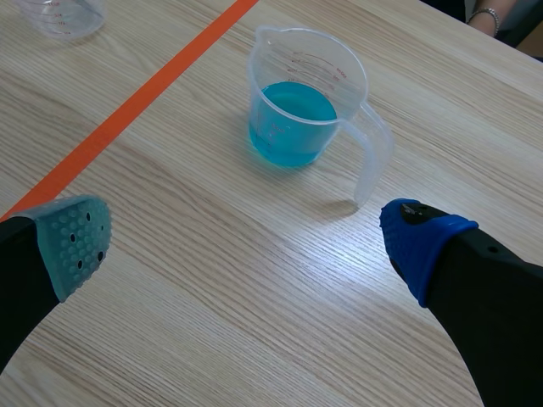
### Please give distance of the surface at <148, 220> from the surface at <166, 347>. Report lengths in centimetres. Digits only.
10.0

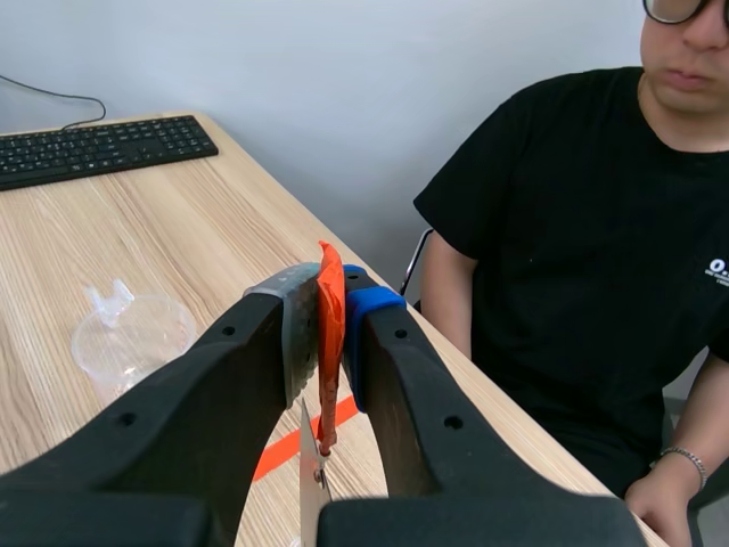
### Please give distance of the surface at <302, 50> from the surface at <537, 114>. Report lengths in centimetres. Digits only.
42.0

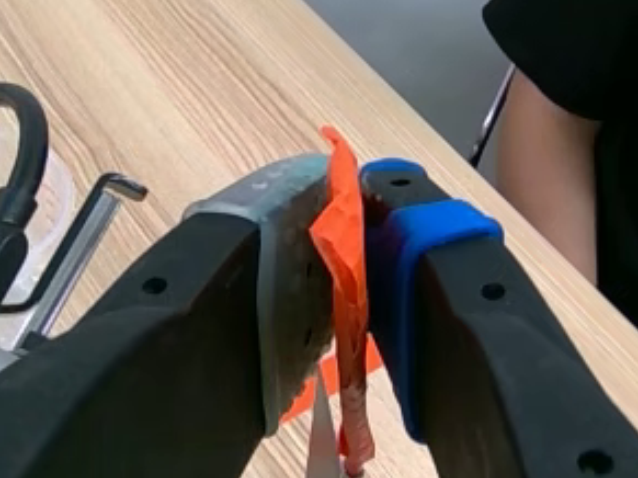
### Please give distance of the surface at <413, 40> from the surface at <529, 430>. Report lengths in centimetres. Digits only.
96.3

